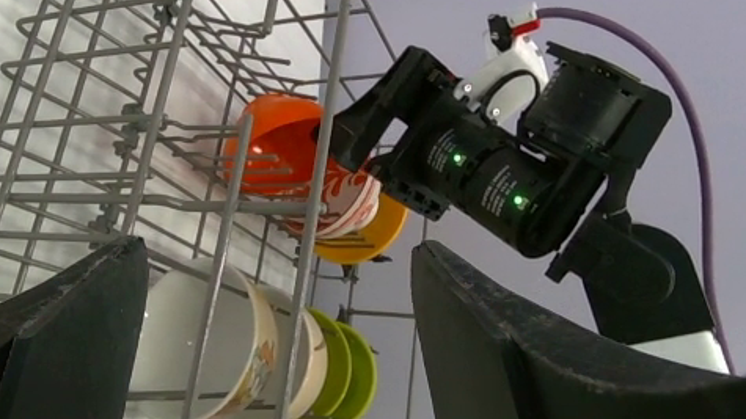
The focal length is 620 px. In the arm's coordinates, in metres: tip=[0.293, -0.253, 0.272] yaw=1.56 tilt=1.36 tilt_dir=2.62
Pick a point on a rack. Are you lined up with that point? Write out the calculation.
Rack: at (135, 76)
Where the gripper would land if it went straight down: left of the picture
Error right in the picture ≈ 0.216 m
Error up in the picture ≈ 0.138 m
Picture right, in the arm's axes = (cos(yaw), sin(yaw)) = (cos(1.56), sin(1.56)) = (0.011, 1.000)
Picture up, in the arm's axes = (-sin(yaw), cos(yaw)) = (-1.000, 0.011)
Move = error right × picture right + error up × picture up = 0.216 × (0.011, 1.000) + 0.138 × (-1.000, 0.011) = (-0.136, 0.218) m
Goal = tip + move = (0.293, -0.253) + (-0.136, 0.218) = (0.157, -0.035) m
Distance to move = √((-0.136)² + 0.218²) = 0.257 m
Lined up (within 0.02 m)? 0.257 ≥ 0.02, so no
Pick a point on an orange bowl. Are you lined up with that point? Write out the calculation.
Orange bowl: at (281, 146)
Where the gripper would land if it went straight down: left of the picture
Error right in the picture ≈ 0.330 m
Error up in the picture ≈ 0.100 m
Picture right, in the arm's axes = (cos(yaw), sin(yaw)) = (cos(1.56), sin(1.56)) = (0.011, 1.000)
Picture up, in the arm's axes = (-sin(yaw), cos(yaw)) = (-1.000, 0.011)
Move = error right × picture right + error up × picture up = 0.330 × (0.011, 1.000) + 0.100 × (-1.000, 0.011) = (-0.096, 0.331) m
Goal = tip + move = (0.293, -0.253) + (-0.096, 0.331) = (0.197, 0.078) m
Distance to move = √((-0.096)² + 0.331²) = 0.345 m
Lined up (within 0.02 m)? 0.345 ≥ 0.02, so no
